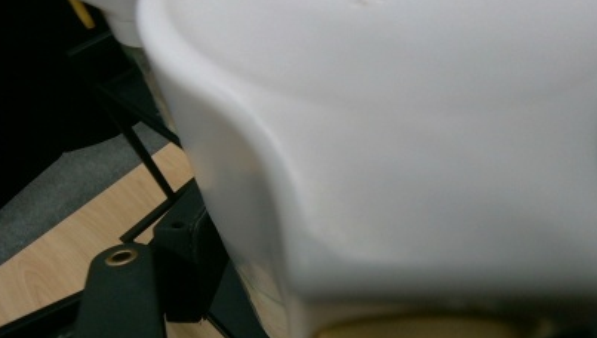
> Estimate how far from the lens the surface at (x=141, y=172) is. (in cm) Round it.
61 centimetres
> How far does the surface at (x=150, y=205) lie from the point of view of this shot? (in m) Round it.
0.56 metres
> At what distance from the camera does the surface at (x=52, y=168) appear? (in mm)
1407 millimetres
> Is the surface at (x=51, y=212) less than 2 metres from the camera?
Yes
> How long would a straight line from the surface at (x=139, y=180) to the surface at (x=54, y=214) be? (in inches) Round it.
38 inches
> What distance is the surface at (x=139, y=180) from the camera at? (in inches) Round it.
24 inches
